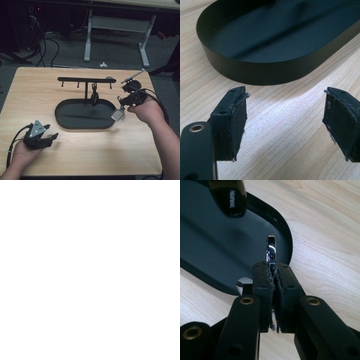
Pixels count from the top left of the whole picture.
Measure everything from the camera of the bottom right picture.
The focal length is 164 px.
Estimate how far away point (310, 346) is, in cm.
6.3
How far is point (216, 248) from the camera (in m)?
0.276
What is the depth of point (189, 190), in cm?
29.1
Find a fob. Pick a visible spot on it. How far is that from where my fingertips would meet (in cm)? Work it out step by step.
Where the fingertips would meet: pixel (269, 279), depth ≈ 11.2 cm
Fob: pixel (227, 196), depth ≈ 18.9 cm
Ahead = object depth - fingertip depth = 18.9 - 11.2 = 7.7 cm
Right of the fingertips ≈ -4.3 cm
Down from the fingertips ≈ -9.1 cm
Straight-line distance = √(ahead² + right² + down²) = √(7.7² + (-4.3)² + (-9.1)²) = 12.7 cm
